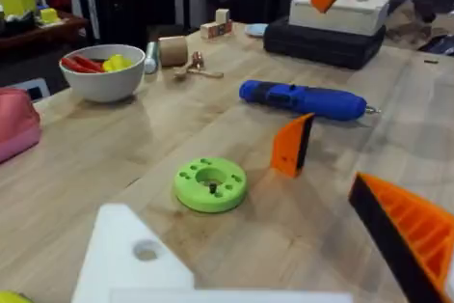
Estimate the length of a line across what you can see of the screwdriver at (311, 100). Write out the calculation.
Real span ~ 23.5 cm
Opposite edges: (240, 89), (380, 112)
Apparent span = sqrt((380 - 240)**2 + (112 - 89)**2) = 142 px
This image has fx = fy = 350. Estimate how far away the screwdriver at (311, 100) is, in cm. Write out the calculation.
Depth = focal length * real span / apparent span = 350 * 23.5 / 142 = 57.9 cm
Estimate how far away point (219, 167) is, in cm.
44.8
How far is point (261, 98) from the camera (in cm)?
60.8
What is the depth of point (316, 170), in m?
0.469
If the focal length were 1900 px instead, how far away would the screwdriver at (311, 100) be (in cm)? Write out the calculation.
Depth = focal length * real span / apparent span = 1900 * 23.5 / 142 = 314.4 cm
